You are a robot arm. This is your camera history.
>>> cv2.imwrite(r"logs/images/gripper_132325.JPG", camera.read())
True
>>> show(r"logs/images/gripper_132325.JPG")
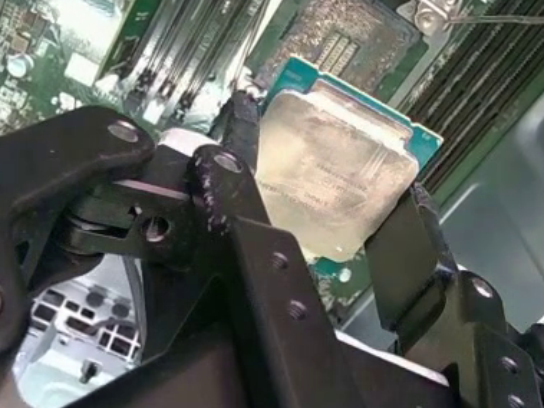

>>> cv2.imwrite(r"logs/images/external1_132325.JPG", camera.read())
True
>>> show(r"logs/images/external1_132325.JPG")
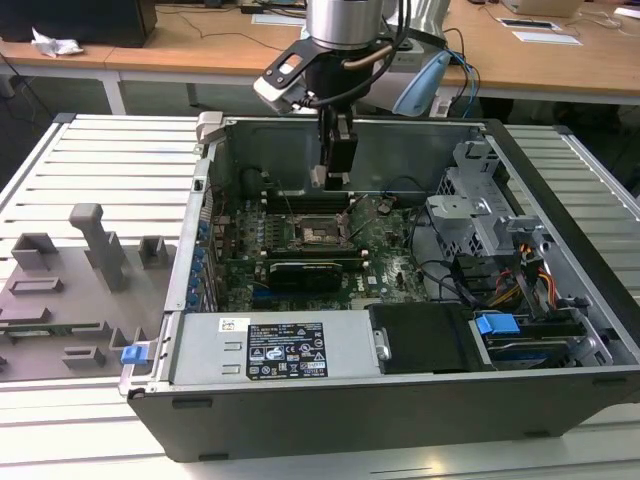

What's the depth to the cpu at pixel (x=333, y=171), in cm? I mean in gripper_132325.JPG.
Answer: The cpu at pixel (x=333, y=171) sits about 14.4 cm away.
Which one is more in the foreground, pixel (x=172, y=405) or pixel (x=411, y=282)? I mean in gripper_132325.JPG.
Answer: That would be pixel (x=172, y=405).
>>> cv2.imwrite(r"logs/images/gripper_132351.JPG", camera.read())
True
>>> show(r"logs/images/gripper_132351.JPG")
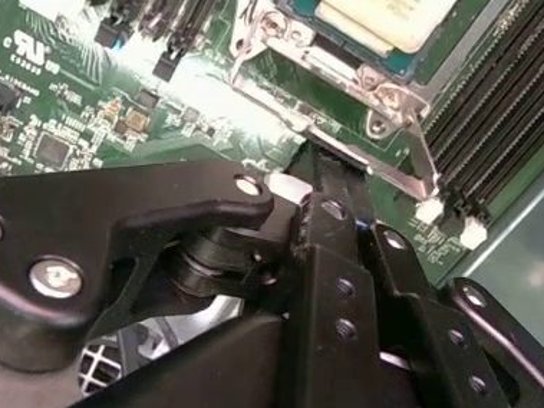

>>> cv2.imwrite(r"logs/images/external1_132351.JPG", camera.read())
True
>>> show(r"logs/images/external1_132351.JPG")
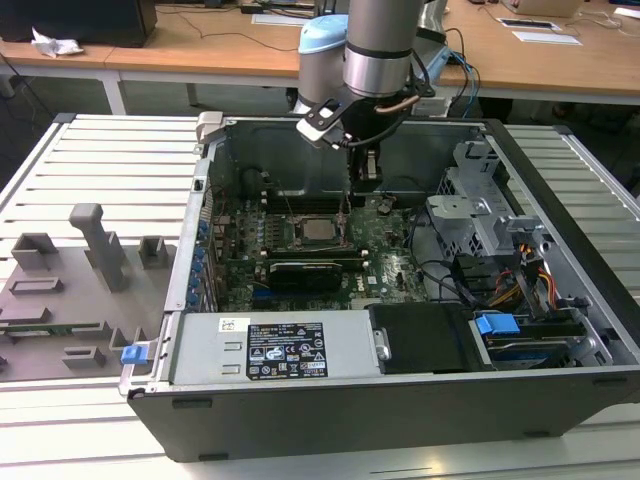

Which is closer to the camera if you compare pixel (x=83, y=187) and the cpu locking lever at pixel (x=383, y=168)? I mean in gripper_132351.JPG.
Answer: The nearer one is pixel (x=83, y=187).
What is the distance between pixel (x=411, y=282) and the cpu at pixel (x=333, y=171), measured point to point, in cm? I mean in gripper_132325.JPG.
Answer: Estimated: 3.4 cm.
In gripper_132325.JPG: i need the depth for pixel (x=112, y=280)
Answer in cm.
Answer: 34.3 cm from the camera.
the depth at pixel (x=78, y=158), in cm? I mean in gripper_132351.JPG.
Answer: Maybe 22.2 cm.
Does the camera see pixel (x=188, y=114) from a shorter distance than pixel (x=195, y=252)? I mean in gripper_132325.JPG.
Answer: No
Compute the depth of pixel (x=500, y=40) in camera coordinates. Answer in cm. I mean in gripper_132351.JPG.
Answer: It's about 18.8 cm away.
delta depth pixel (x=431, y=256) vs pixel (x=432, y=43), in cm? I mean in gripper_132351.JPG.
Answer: My estimate is 4.5 cm.
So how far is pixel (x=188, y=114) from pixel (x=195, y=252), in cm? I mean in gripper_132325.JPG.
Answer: Somewhere around 18.1 cm.
